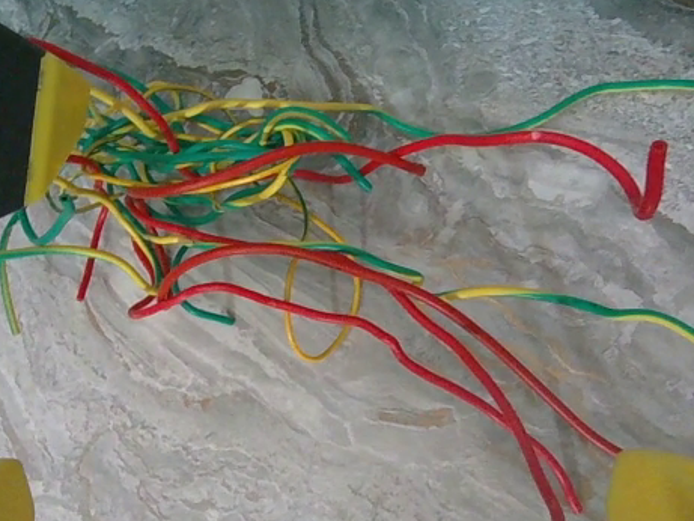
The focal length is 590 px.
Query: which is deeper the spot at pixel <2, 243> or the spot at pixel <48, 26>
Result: The spot at pixel <48, 26>.
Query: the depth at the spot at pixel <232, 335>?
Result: Approx. 218 millimetres.
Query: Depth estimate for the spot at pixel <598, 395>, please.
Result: Approx. 180 millimetres.
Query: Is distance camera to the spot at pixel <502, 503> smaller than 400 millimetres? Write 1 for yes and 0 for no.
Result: 1
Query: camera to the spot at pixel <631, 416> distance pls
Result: Approx. 176 millimetres.
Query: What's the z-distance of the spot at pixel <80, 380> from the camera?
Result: Approx. 231 millimetres.
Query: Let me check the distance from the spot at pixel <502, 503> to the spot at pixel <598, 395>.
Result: Approx. 43 millimetres.
